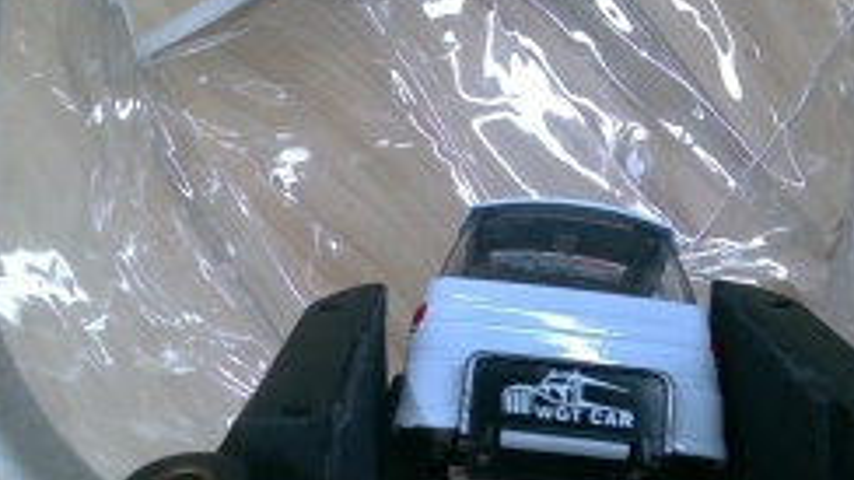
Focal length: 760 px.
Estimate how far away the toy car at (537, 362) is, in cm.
9.4
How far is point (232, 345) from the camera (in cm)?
27.0
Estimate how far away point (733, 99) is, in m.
0.306
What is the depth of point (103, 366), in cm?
26.5
